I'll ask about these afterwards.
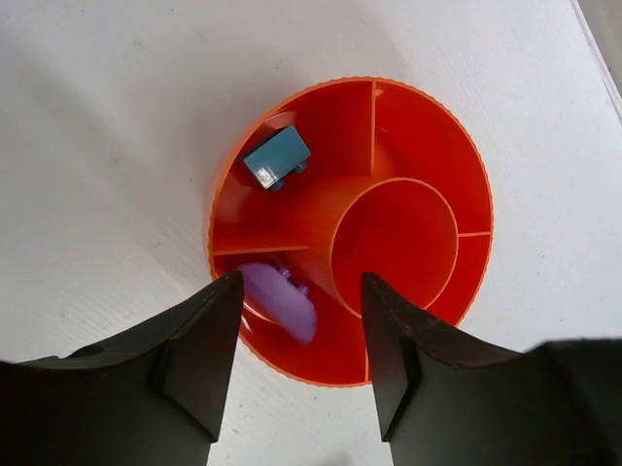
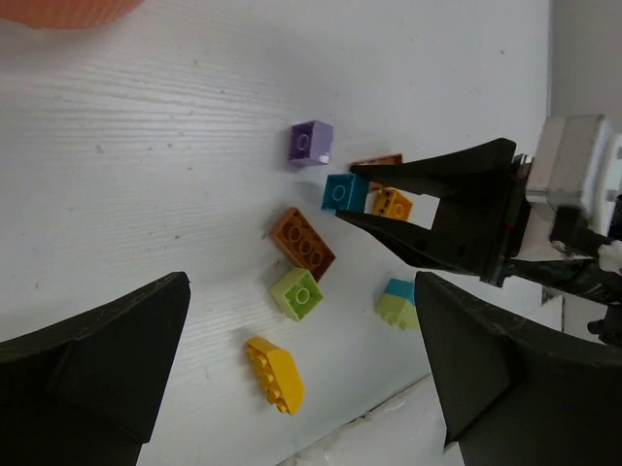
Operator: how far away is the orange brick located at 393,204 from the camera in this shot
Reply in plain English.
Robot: From the look of it, the orange brick located at 393,204 is 38.4 cm from the camera.
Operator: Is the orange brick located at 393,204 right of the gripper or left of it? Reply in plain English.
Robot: With the gripper as reference, the orange brick located at 393,204 sits to the right.
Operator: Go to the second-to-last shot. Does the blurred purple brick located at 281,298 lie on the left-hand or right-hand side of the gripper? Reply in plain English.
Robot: The blurred purple brick located at 281,298 lies to the gripper's left.
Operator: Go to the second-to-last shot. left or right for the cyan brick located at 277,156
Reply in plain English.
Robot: Horizontally, the cyan brick located at 277,156 is offset from the gripper to the left.
